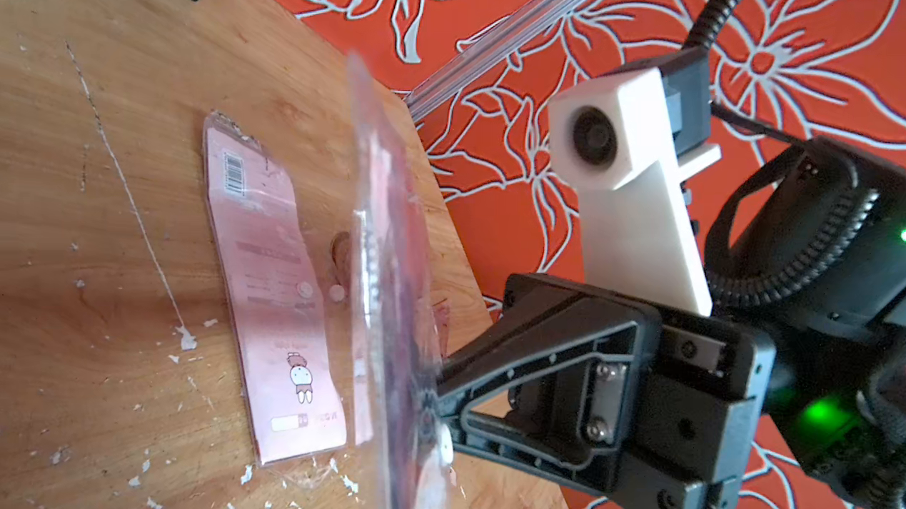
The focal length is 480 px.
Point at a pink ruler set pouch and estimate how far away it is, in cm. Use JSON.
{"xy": [267, 268], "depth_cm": 33.8}
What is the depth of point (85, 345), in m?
0.22
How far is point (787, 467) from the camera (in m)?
0.64
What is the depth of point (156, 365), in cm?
24.4
